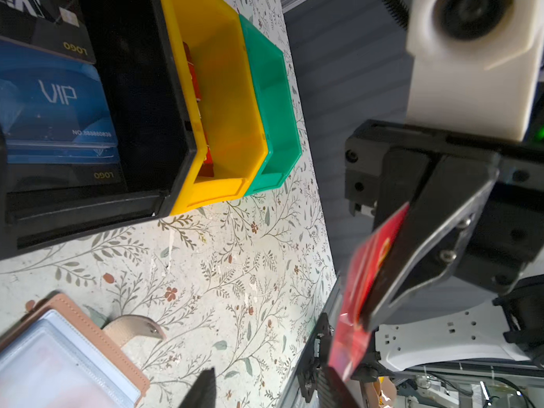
1. Someone behind the camera is looking at the blue VIP card seen at column 53, row 104. Which way should they turn their head to see the red card seen at column 358, row 290, left or right?
Right
2. In a selfie-style mirrored version of this photo, is the blue VIP card seen at column 53, row 104 on the left side?
No
3. Towing the blue VIP card seen at column 53, row 104 and the red card seen at column 358, row 290 away from the lens together, is the blue VIP card seen at column 53, row 104 the trailing one?
No
4. By the rule that equal-sized things look smaller with distance, which of two equal-sized objects at these positions would seem largest, the blue VIP card seen at column 53, row 104 or the red card seen at column 358, row 290?
The red card
5. Picture a shutter sliding down over the image from the top. Which gets covered first: the red card seen at column 358, row 290 or the blue VIP card seen at column 53, row 104?
The blue VIP card
6. To move the red card seen at column 358, row 290 toward the middle of the image, do I slide it right or left?
Left
